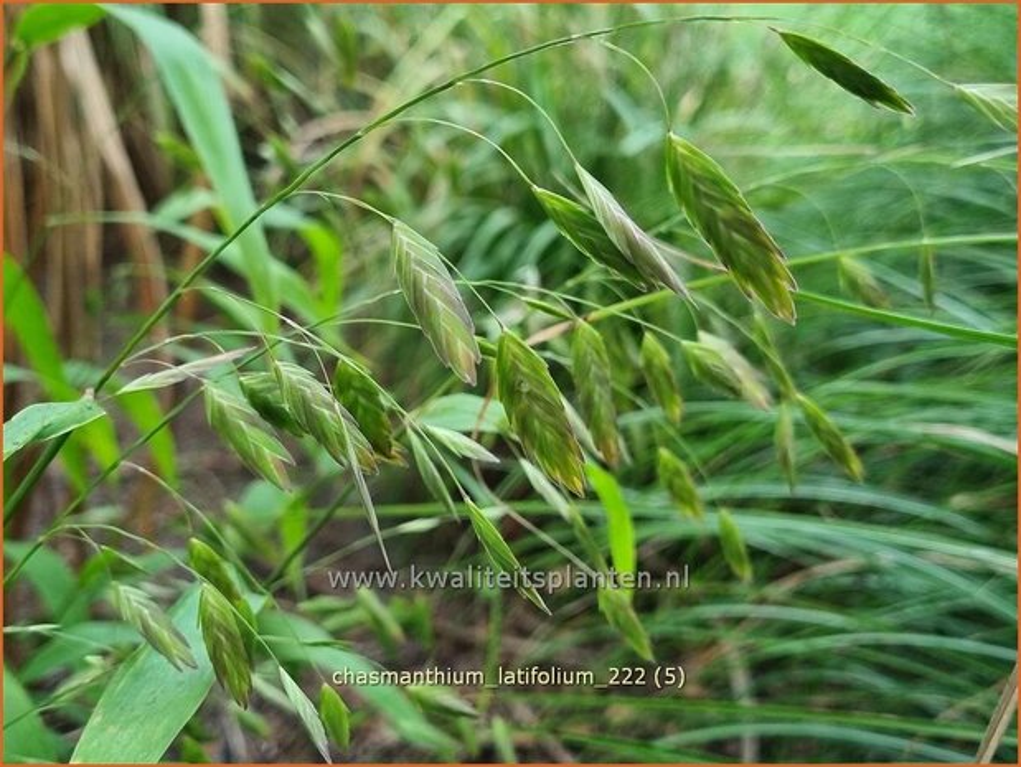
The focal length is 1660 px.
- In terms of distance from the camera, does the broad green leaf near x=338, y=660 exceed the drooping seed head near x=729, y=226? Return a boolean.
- true
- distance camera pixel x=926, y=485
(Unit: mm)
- Estimated at 460 millimetres.
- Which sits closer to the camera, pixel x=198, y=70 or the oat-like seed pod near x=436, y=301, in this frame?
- The oat-like seed pod near x=436, y=301, I think.
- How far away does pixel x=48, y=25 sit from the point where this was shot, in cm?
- Close to 33.4 centimetres.
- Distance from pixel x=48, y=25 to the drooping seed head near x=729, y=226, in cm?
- Around 16.8 centimetres, point to point.
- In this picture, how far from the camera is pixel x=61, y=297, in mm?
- Depth: 486 millimetres.
